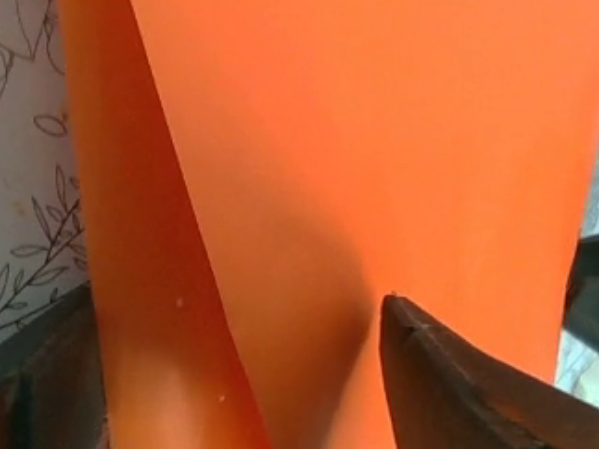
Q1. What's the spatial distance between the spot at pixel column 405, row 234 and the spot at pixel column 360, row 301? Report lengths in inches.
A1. 1.0 in

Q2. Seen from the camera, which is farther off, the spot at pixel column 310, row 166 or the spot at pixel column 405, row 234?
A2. the spot at pixel column 405, row 234

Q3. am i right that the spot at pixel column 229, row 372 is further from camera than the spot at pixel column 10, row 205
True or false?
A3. true

